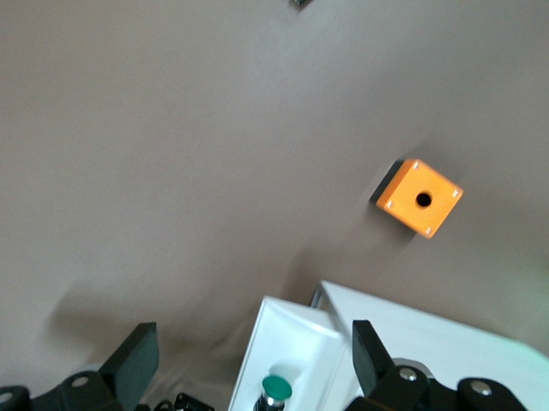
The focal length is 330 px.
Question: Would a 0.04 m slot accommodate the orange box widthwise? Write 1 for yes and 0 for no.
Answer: 0

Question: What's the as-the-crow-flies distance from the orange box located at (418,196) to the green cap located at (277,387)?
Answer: About 0.30 m apart.

